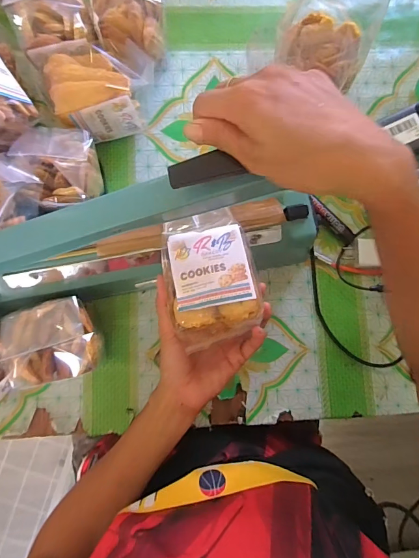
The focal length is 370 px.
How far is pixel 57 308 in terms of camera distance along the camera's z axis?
0.386 meters

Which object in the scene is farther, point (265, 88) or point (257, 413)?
point (257, 413)

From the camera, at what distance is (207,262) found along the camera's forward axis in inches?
13.20

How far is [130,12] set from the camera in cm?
41.8

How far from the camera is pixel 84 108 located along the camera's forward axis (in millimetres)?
415

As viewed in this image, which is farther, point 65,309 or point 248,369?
point 248,369

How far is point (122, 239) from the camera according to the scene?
1.325 feet

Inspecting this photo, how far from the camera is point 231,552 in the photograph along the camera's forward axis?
0.256 metres

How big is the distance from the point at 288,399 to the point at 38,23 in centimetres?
53.1

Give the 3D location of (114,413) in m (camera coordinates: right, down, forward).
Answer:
(-0.114, 0.162, 0.443)

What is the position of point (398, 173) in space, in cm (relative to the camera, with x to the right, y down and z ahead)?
(10.5, -5.8, 20.5)

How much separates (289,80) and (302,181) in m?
0.058

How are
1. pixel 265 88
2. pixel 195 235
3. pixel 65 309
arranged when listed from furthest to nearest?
pixel 65 309 → pixel 195 235 → pixel 265 88

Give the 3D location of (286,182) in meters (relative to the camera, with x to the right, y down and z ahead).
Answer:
(0.047, -0.059, 0.224)

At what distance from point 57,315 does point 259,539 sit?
27.2cm

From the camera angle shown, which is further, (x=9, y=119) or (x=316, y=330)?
(x=316, y=330)

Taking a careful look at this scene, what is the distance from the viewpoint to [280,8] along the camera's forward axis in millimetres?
504

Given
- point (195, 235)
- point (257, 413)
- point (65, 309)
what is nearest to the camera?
point (195, 235)

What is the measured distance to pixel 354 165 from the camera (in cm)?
20.8

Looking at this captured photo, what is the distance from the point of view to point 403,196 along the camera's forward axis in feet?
0.698

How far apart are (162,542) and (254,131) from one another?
0.943ft

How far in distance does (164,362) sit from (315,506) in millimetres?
183

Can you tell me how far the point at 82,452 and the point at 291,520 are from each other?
37.3 cm
